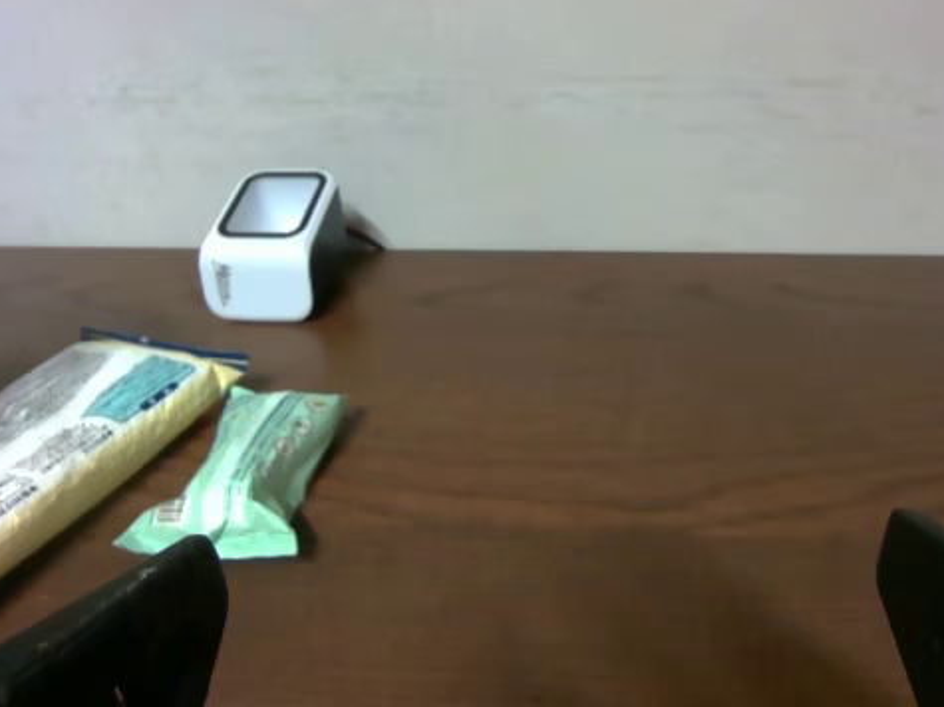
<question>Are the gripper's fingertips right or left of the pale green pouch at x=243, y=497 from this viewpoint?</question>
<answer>right</answer>
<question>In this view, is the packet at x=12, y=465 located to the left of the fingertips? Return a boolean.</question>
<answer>true</answer>
